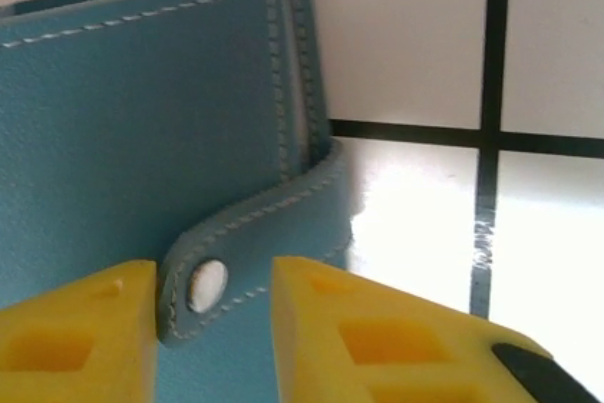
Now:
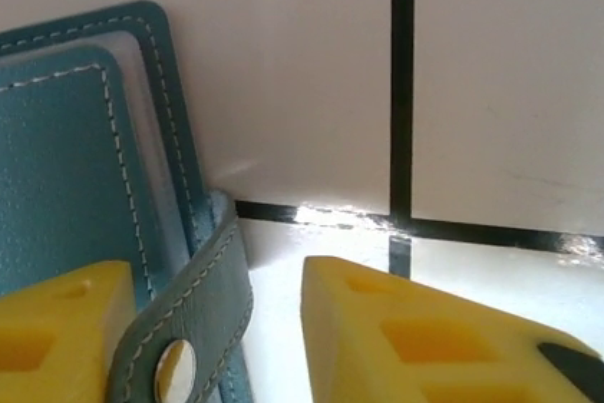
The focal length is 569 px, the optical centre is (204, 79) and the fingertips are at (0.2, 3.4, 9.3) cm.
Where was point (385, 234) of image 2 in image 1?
[473, 148]
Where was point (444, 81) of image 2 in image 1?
out of view
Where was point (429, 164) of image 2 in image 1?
[521, 79]
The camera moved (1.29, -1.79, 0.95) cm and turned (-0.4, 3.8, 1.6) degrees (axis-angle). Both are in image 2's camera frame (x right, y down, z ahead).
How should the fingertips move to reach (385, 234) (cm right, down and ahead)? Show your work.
In image 1: (473, 148)
Lens distortion: small
Corrected for the turn = (473, 148) rotated by (0.4, -3.8, -1.6) degrees = (430, 135)
Parallax in y = 135 − 234 = -99 px
Pixels from centre = 135 − 79 = 56 px
Depth = (focal length × move down − pixels from centre × move ahead) ÷ parallax = (569 × (-1.79) − 56 × 0.95) ÷ (-99) = (-1018.51 − 53.2) ÷ (-99) = -1071.71 ÷ (-99) = 10.8 cm
Right of the camera = (x − centre x) × depth ÷ focal length = (385 − 204) × 10.8 ÷ 569 = 3.4 cm
Down from the camera = (y − centre y) × depth ÷ focal length = (234 − 79) × 10.8 ÷ 569 = 2.9 cm
Offset = (right, down, depth) − fingertips = (3.4, 2.9, 10.8) − (0.2, 3.4, 9.3) = (3.2, -0.5, 1.5) cm
Between the fingers? no
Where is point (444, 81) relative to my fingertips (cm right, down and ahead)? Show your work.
In image 1: out of view, so can't triangulate
Depth ≈ 9.8 cm
Right of the camera = (x − centre x) × depth ÷ focal length = (444 − 204) × 9.8 ÷ 569 = 4.1 cm
Down from the camera = (y − centre y) × depth ÷ focal length = (81 − 79) × 9.8 ÷ 569 = 0.0 cm
Offset = (right, down, depth) − fingertips = (4.1, 0.0, 9.8) − (0.2, 3.4, 9.3) = (3.9, -3.4, 0.5) cm
Between the fingers? no
